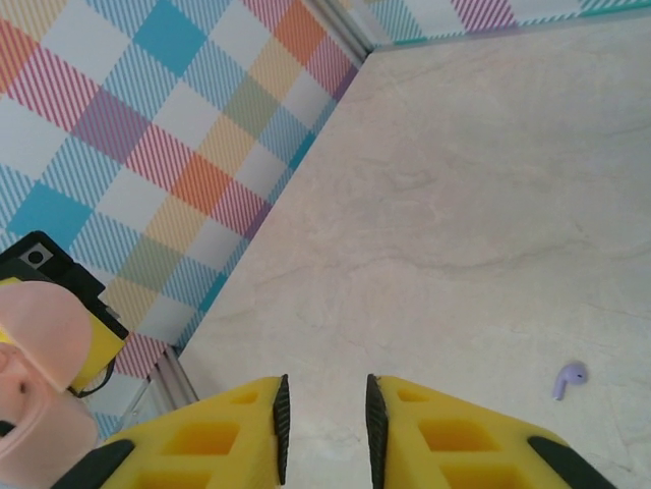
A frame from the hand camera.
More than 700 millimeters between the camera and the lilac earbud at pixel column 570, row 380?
No
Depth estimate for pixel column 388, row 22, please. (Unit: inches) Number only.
29.0
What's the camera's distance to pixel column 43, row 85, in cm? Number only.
57.5
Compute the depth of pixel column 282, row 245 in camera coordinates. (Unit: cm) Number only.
69.3
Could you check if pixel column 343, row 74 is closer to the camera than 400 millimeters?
No
